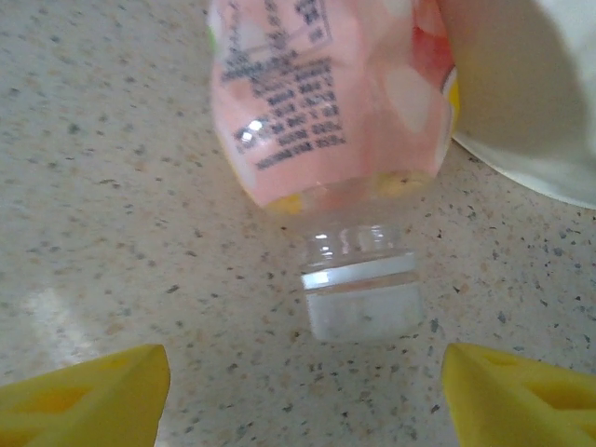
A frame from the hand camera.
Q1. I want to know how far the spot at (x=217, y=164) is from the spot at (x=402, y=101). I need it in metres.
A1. 0.081 m.

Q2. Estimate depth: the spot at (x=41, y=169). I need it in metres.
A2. 0.135 m.

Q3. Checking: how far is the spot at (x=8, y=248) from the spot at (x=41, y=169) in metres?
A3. 0.031 m.

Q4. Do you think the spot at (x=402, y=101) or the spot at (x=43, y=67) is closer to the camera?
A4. The spot at (x=402, y=101).

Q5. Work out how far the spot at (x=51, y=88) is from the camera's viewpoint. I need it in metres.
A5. 0.140 m.

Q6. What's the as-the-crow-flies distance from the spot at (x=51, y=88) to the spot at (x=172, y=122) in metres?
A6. 0.049 m.

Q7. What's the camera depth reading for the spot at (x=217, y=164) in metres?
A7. 0.139 m.

